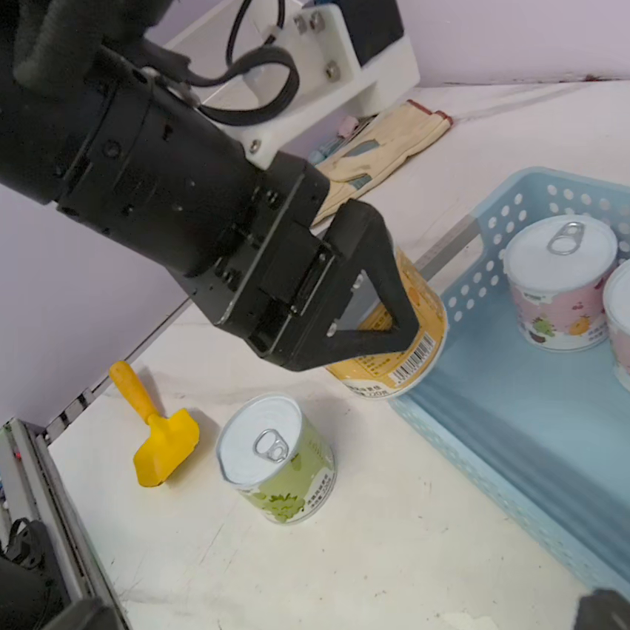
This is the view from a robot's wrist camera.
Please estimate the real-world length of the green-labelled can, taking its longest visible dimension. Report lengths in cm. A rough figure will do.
9

